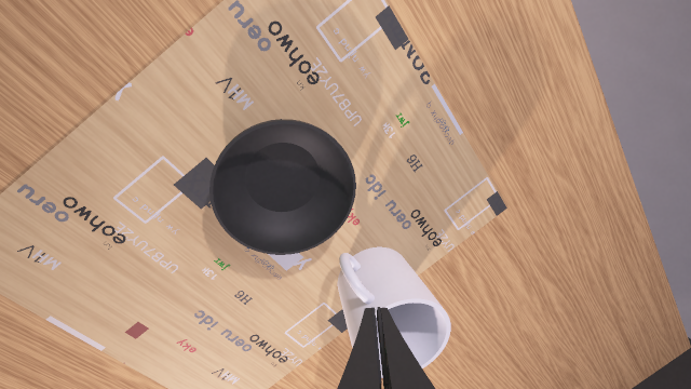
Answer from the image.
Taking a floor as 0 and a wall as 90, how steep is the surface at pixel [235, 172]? 33°
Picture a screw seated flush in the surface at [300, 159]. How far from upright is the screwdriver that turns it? 0°
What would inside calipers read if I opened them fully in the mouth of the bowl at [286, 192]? 0.12 metres
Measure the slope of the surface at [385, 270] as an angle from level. 87°
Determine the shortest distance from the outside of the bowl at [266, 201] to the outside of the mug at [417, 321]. 0.02 metres
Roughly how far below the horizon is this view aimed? 63°
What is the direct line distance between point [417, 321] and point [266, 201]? 0.20 metres
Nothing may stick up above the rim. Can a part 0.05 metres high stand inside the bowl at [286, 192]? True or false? false
